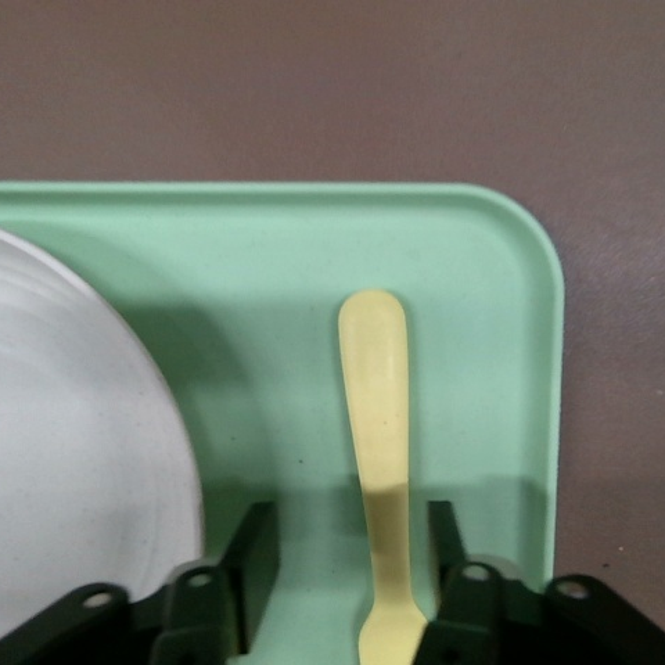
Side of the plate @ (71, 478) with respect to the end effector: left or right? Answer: I'd say left.
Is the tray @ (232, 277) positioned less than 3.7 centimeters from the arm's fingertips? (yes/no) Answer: no
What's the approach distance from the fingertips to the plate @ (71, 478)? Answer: Around 2.4 centimeters to go.
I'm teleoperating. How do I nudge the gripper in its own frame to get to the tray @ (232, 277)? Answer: Go 4.1 centimeters left, 7.6 centimeters up and 2.6 centimeters forward.
